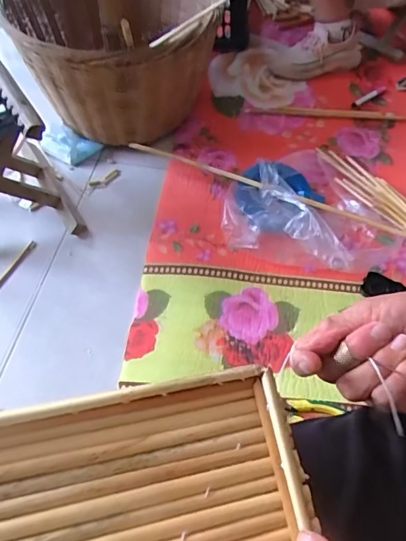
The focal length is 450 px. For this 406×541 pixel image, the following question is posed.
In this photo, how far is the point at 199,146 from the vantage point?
0.936 metres

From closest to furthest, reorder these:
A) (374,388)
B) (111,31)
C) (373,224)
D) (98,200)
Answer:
1. (374,388)
2. (111,31)
3. (373,224)
4. (98,200)

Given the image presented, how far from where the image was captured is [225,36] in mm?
1035

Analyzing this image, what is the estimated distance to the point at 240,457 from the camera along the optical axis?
220 mm

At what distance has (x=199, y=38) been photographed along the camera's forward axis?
79.8 centimetres

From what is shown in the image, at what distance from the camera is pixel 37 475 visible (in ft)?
0.682

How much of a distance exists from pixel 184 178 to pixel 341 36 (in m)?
0.491

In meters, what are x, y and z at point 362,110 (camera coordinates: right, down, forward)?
(0.358, -0.360, 0.990)

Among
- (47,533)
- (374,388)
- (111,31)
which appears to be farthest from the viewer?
(111,31)

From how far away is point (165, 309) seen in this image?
0.741 meters

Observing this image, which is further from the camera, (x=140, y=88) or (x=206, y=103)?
(x=206, y=103)

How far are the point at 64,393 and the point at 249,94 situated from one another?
2.419 ft

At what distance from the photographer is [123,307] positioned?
2.487ft

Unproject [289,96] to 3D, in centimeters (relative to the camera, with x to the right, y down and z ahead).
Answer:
(19.7, -39.6, 101.0)

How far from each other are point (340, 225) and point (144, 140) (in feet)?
1.420

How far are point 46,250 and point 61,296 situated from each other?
10.1 centimetres

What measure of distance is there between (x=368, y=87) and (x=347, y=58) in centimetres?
8.4

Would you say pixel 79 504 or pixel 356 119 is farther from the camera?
pixel 356 119

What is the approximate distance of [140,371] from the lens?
69.1 centimetres

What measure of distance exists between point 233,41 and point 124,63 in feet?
1.420

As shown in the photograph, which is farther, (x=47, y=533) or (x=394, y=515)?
(x=394, y=515)

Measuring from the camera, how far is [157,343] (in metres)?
0.712

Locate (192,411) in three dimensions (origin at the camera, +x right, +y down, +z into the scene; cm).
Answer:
(-0.5, 7.0, 22.7)
